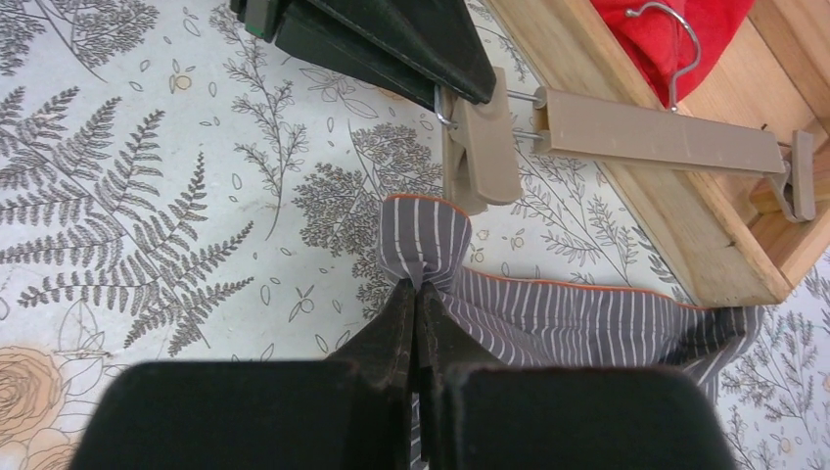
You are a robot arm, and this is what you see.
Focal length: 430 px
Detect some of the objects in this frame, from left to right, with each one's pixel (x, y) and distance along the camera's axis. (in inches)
red cloth: [656, 42]; 10.3 in
wooden box: [722, 237]; 9.6 in

